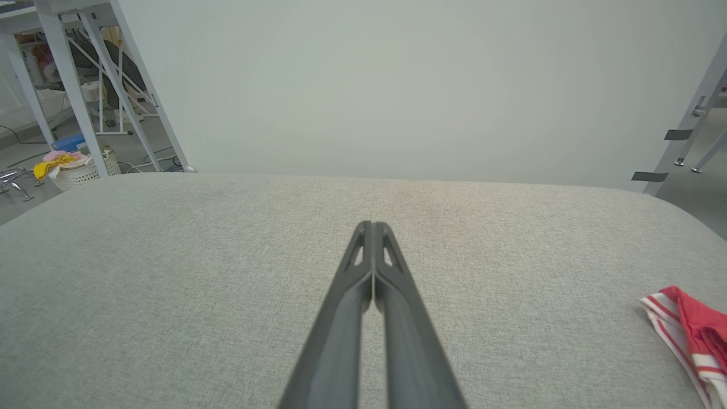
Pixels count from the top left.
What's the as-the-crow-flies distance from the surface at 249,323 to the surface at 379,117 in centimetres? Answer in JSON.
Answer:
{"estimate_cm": 48.7}
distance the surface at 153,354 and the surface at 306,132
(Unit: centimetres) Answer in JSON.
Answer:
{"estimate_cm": 53.9}
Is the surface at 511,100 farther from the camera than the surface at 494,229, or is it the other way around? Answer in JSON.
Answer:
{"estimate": "surface at 511,100"}
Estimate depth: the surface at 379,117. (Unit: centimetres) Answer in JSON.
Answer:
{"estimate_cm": 60.6}
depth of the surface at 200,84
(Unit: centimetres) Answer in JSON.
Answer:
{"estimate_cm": 66.9}
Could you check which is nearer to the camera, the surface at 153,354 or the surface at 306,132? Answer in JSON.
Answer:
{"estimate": "surface at 153,354"}
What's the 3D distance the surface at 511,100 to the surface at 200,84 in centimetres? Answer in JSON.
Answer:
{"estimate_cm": 69.9}
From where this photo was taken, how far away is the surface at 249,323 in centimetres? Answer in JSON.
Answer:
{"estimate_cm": 23.9}
